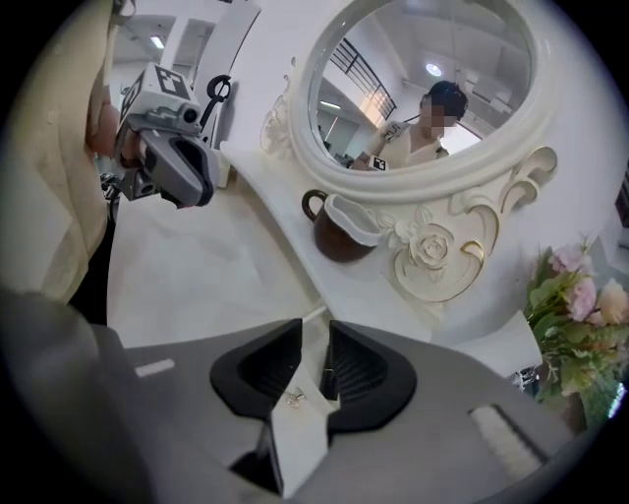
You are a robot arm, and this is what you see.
Which is closest to the camera between the point at (224, 214) and the point at (196, 197)?
A) the point at (224, 214) B) the point at (196, 197)
-> B) the point at (196, 197)
Give the depth of the point at (275, 152) relative to the camera.
A) 102 centimetres B) 63 centimetres C) 39 centimetres
-> C) 39 centimetres
Is it the point at (236, 211) or the point at (230, 257) that's closer to the camera?
A) the point at (230, 257) B) the point at (236, 211)
-> A) the point at (230, 257)
Check whether the distance from the camera to the point at (332, 271) exceeds 40 centimetres.
A) Yes B) No
-> B) No
What distance separates the point at (232, 232) from the camera?
A) 29 centimetres B) 60 centimetres C) 124 centimetres
-> A) 29 centimetres
